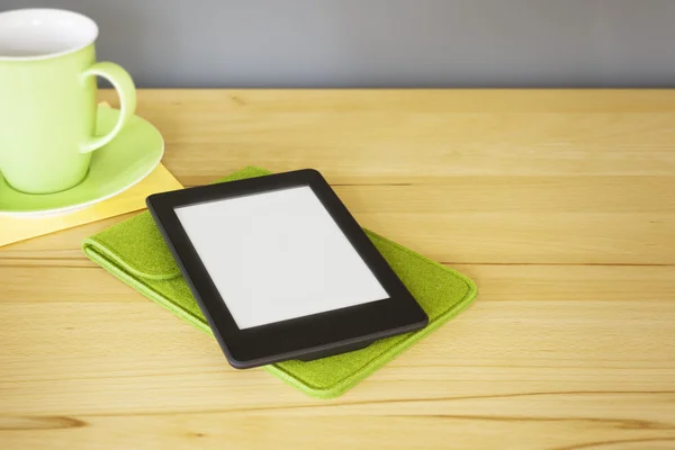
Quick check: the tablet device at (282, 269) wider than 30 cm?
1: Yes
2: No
2
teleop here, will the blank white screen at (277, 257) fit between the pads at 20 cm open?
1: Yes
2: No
1
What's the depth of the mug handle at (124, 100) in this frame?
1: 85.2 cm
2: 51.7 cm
1
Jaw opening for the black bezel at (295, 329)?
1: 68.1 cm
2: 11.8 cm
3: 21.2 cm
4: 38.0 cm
2
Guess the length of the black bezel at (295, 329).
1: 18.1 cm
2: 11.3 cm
1
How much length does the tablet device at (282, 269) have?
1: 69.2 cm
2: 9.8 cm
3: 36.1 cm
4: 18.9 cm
4
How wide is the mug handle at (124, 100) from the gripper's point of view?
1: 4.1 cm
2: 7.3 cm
1
